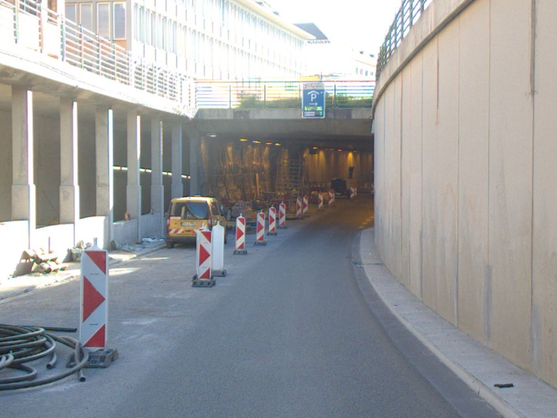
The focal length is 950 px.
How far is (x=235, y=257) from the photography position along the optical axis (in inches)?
1174

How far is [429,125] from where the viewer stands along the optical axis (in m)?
16.4

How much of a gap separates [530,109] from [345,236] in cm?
3217

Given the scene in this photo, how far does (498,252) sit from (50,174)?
31834mm

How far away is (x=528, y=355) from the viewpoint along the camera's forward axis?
958 cm

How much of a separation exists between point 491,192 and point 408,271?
354 inches

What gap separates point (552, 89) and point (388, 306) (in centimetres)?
893

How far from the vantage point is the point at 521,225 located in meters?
9.83

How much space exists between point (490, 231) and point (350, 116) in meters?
34.0

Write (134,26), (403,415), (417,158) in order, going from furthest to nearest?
(134,26)
(417,158)
(403,415)

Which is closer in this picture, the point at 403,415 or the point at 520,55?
the point at 403,415

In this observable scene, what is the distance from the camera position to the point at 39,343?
1036cm

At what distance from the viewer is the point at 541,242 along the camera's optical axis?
356 inches

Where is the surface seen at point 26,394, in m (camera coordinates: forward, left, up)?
(8.35, 2.21, -1.55)

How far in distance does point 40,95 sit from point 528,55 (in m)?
21.5

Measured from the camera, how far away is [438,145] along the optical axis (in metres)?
15.3

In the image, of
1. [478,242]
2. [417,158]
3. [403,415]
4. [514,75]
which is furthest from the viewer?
[417,158]

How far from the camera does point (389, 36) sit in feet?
83.7

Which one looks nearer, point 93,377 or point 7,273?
point 93,377

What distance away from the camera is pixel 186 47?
259 feet

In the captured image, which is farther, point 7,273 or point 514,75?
point 7,273

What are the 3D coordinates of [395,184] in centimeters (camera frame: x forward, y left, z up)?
(2342, -288, 58)

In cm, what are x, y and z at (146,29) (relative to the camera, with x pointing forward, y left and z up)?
(6940, 955, 1235)
